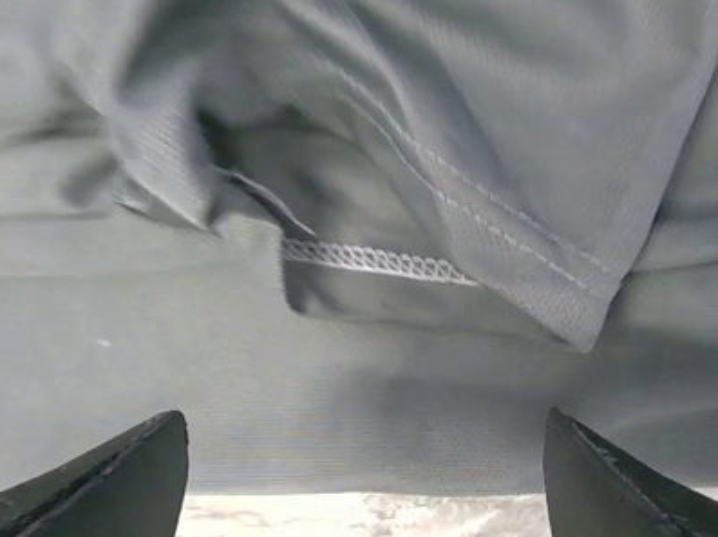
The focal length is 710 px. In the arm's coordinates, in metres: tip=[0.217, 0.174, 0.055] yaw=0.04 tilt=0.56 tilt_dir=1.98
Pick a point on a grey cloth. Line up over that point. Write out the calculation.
Grey cloth: at (355, 188)
Where the gripper would land: (410, 349)
Error right in the picture ≈ -0.014 m
Error up in the picture ≈ 0.043 m
Picture right, in the arm's axes = (cos(yaw), sin(yaw)) = (cos(0.04), sin(0.04)) = (0.999, 0.040)
Picture up, in the arm's axes = (-sin(yaw), cos(yaw)) = (-0.040, 0.999)
Move = error right × picture right + error up × picture up = -0.014 × (0.999, 0.040) + 0.043 × (-0.040, 0.999) = (-0.016, 0.042) m
New position = tip + move = (0.217, 0.174) + (-0.016, 0.042) = (0.201, 0.216) m
Distance to move = √((-0.016)² + 0.042²) = 0.045 m
Lined up already (within 0.02 m)? 0.045 ≥ 0.02, so no
